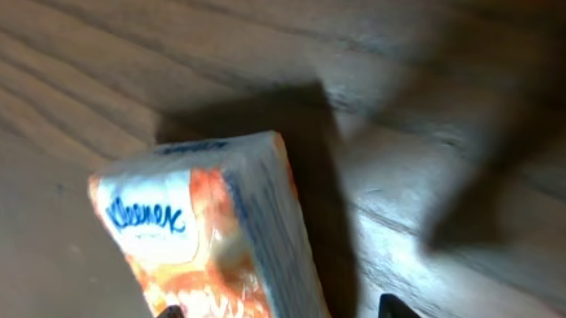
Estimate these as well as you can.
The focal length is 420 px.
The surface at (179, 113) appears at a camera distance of 4.8 inches.
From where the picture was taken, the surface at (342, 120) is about 3.9 inches away.
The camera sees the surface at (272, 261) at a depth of 3.8 inches.
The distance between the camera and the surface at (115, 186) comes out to 4.0 inches.
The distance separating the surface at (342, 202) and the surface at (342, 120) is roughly 0.9 inches.
